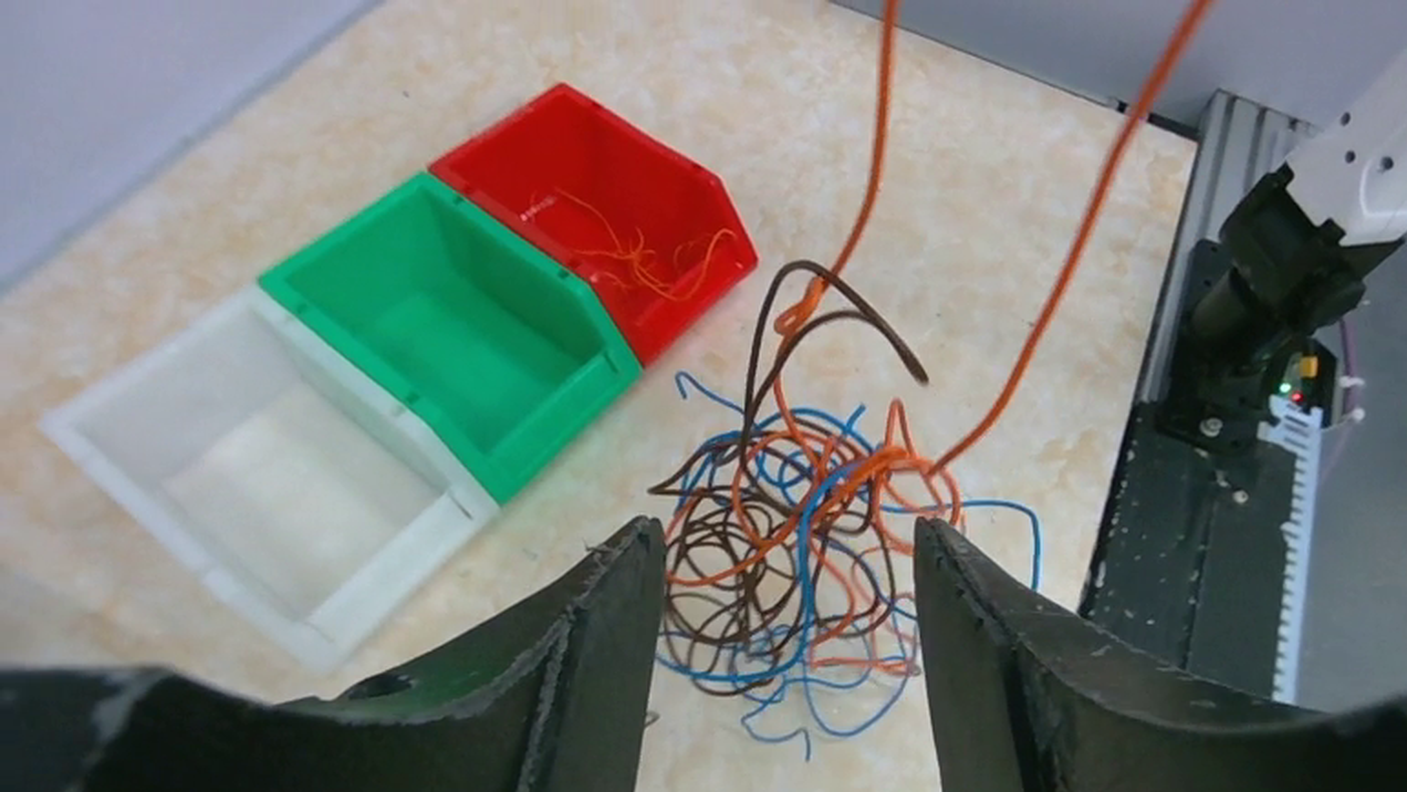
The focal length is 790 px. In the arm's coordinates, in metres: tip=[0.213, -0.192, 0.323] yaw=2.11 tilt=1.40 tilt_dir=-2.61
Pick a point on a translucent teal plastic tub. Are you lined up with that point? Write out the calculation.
Translucent teal plastic tub: at (480, 333)
Going straight down, the gripper lands at: (759, 771)
Offset right in the image ≈ -0.194 m
Offset up in the image ≈ 0.269 m
Image right, in the arm's axes = (cos(yaw), sin(yaw)) = (cos(2.11), sin(2.11)) = (-0.513, 0.858)
Image up, in the arm's axes = (-sin(yaw), cos(yaw)) = (-0.858, -0.513)
Move = offset right · image right + offset up · image up = -0.194 · (-0.513, 0.858) + 0.269 · (-0.858, -0.513) = (-0.131, -0.304) m
New position = tip + move = (0.213, -0.192) + (-0.131, -0.304) = (0.082, -0.496) m
Length of the move = √((-0.131)² + (-0.304)²) = 0.331 m
Lined up (within 0.02 m)? 0.331 ≥ 0.02, so no
